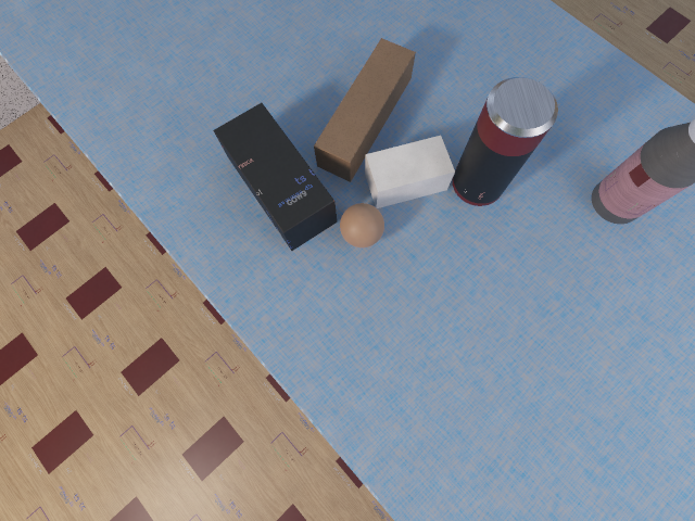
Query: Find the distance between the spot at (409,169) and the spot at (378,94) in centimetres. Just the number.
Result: 8.8
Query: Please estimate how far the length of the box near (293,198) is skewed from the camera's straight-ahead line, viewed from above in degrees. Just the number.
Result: 31
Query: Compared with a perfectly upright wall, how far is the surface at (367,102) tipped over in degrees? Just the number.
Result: 90
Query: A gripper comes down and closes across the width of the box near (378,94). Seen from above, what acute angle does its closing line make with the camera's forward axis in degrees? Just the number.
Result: 62
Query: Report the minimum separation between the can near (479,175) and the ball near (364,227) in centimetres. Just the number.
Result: 8.4
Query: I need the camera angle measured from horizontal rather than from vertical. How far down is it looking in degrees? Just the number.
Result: 73
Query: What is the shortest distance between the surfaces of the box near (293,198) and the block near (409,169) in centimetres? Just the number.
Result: 4.2
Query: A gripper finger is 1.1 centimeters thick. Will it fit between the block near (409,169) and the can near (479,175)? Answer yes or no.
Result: No.
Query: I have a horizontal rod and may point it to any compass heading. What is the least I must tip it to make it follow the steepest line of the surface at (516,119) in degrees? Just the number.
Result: 0
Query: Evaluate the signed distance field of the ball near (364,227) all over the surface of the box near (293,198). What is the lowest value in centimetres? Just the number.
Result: 0.6
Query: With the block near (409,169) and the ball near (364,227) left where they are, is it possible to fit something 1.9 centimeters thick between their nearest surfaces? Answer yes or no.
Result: No.
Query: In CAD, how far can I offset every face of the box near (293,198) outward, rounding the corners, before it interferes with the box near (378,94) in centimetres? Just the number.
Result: 1.8
